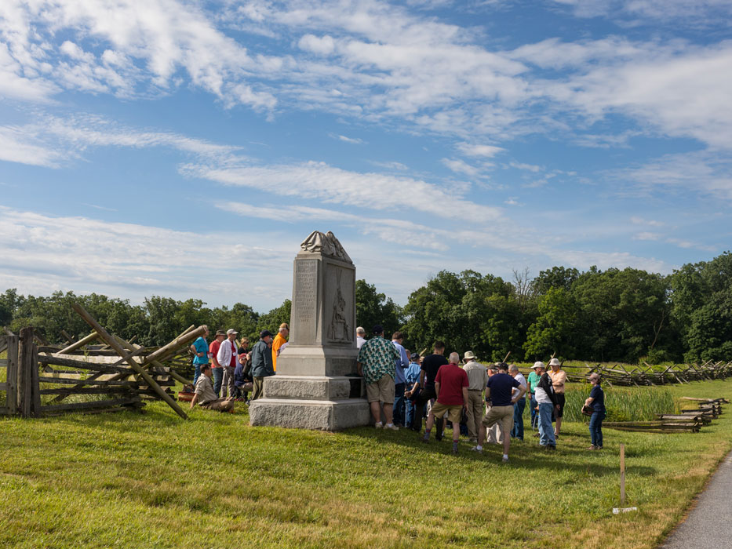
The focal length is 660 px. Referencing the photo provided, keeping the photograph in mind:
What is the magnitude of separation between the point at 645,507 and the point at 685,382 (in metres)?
40.4

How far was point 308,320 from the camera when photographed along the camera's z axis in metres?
12.4

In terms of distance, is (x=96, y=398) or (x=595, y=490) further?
(x=96, y=398)

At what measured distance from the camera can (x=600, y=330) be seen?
7785cm

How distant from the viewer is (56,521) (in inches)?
221

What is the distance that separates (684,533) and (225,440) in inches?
249

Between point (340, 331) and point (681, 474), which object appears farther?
point (340, 331)

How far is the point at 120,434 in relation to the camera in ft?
31.3

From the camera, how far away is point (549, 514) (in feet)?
25.7

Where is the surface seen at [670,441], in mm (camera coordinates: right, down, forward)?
(7048, 3868, 15403)

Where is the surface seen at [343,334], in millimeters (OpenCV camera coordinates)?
(-453, 1190, 12985)

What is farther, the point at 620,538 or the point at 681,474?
the point at 681,474

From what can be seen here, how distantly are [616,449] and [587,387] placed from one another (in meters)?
18.5

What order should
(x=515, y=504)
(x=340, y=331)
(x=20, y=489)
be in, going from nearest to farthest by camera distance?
(x=20, y=489), (x=515, y=504), (x=340, y=331)

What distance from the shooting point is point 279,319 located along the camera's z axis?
68742 millimetres

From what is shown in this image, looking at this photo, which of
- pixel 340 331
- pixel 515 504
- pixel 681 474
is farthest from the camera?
pixel 340 331

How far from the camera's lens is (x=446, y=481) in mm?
9560

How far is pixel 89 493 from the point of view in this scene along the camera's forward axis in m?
6.64

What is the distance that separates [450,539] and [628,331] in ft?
247

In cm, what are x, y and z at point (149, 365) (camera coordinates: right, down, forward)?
(-443, 186, 1334)

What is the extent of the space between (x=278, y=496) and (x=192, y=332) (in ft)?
21.0

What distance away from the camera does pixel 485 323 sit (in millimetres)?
71697

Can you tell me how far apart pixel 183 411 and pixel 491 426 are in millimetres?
5847
